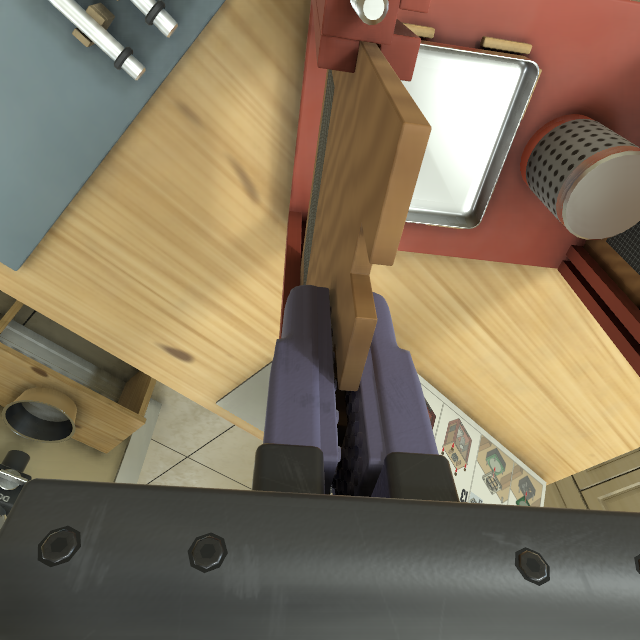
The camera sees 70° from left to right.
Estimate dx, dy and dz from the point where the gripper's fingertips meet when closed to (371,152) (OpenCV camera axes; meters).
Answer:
(0.007, -0.035, -0.051)

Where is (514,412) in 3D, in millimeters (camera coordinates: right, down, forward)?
(229, 109, 538)

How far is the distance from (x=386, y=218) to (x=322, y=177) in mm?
125

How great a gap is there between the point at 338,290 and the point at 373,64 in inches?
1.82

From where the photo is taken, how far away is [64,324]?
43.9 centimetres

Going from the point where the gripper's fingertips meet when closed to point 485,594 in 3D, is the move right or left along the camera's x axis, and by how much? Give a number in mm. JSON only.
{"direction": "right", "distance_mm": 19}

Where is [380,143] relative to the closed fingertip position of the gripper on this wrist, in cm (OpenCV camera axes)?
(0.7, -3.4, -5.9)

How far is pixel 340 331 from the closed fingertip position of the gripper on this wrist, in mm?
36

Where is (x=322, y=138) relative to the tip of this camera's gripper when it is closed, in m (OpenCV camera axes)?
(-0.001, -0.087, 0.072)

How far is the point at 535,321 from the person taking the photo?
44.9cm

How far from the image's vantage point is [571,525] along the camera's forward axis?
6.7 centimetres

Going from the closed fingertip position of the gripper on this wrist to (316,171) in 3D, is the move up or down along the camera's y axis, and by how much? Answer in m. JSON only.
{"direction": "up", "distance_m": 0.078}

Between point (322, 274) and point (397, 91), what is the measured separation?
7.8 cm

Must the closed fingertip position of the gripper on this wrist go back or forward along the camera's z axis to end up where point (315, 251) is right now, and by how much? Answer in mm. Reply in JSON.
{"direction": "forward", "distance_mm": 53}

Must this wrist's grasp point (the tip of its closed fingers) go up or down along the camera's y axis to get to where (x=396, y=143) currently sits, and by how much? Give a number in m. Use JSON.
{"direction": "up", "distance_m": 0.030}

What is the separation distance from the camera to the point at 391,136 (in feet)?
0.214

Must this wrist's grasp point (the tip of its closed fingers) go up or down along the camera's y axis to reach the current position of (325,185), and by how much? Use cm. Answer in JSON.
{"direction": "up", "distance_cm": 5.5}

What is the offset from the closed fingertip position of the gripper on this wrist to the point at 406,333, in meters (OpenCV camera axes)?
(0.084, 0.008, 0.324)

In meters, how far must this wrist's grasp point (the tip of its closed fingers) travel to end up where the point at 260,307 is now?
0.306

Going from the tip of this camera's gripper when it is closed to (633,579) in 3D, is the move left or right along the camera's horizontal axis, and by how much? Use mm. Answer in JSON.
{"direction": "right", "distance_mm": 40}
